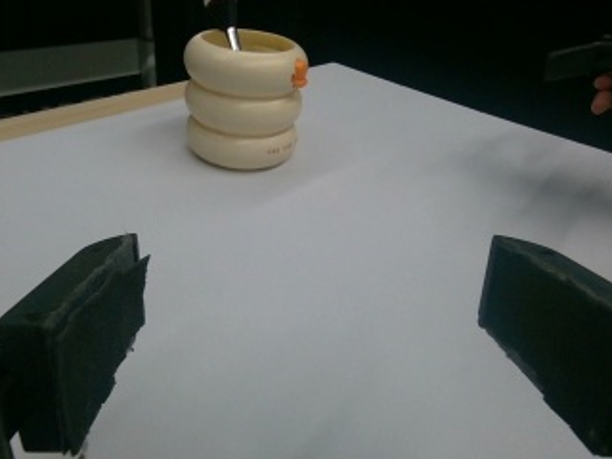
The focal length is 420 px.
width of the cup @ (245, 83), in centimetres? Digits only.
9.6
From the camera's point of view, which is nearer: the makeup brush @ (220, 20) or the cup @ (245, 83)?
cup
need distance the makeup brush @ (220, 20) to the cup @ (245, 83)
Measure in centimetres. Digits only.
9.2
